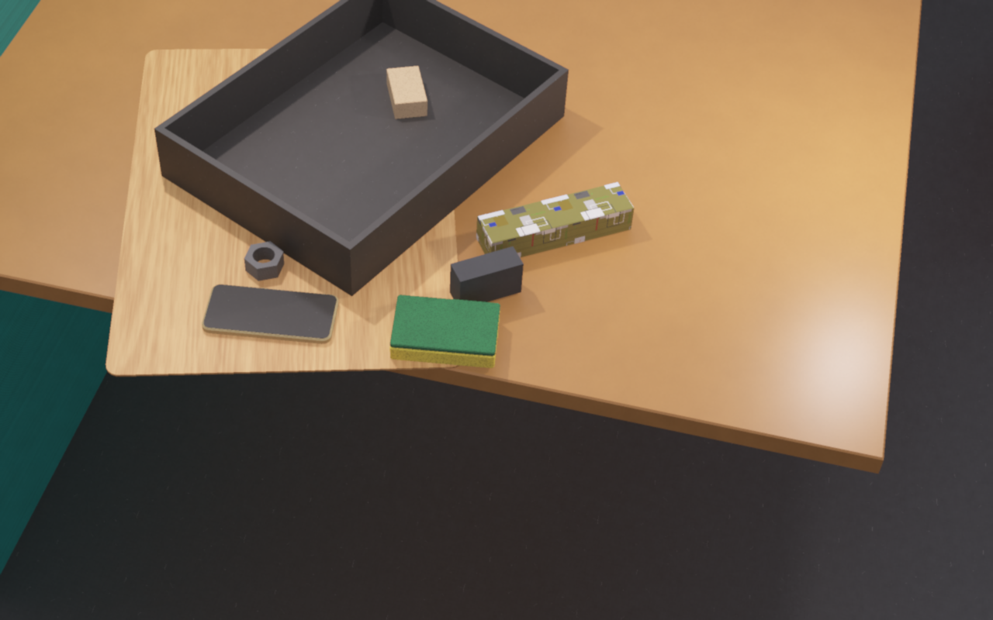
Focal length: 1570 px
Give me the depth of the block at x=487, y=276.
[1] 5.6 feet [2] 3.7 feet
1
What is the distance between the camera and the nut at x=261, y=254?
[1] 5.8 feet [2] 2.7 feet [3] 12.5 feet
1
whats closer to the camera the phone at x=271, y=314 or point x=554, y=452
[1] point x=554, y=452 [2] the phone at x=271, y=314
2
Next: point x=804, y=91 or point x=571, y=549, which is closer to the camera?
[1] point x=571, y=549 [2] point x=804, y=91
2
